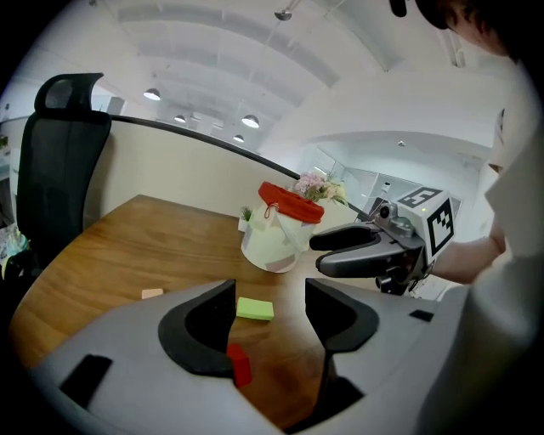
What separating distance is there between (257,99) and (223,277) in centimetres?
488.5

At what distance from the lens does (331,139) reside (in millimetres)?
2251

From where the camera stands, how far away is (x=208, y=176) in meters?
0.45

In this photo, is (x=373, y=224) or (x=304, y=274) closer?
(x=373, y=224)

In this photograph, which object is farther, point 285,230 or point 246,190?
point 246,190

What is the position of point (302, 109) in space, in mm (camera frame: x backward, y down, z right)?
(-3012, -3125, 821)

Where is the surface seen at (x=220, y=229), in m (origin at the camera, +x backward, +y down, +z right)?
(-0.405, 0.042, -0.175)

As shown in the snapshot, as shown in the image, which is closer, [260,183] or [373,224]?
[373,224]

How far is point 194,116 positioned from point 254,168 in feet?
20.05

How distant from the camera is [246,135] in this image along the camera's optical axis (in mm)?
4957

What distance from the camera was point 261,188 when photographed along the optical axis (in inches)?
12.19

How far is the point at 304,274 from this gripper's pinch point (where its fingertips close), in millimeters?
281

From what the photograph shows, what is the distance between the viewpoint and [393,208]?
0.461 ft

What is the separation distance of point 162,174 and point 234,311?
0.54 metres

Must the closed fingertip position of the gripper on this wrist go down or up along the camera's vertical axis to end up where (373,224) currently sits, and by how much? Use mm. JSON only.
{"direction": "up", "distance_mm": 42}

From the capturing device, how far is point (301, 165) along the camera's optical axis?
3338 mm

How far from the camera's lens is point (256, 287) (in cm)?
24.8

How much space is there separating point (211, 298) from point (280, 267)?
0.879 ft

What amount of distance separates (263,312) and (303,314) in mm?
89

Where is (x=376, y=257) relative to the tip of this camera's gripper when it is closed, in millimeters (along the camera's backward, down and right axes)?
(-1, -11, 100)

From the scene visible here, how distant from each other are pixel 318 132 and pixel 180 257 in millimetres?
3149

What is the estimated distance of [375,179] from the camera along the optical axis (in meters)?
2.96

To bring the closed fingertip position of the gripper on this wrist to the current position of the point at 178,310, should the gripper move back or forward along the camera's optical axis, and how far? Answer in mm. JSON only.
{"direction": "back", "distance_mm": 65}

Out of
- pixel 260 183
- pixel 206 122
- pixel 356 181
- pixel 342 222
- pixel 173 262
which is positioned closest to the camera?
pixel 173 262

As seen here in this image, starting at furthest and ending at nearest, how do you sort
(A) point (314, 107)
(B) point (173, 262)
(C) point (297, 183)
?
1. (A) point (314, 107)
2. (C) point (297, 183)
3. (B) point (173, 262)

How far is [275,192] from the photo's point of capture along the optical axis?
0.27 metres

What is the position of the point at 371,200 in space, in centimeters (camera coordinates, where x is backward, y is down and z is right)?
(-302.1, -47.3, 267.3)
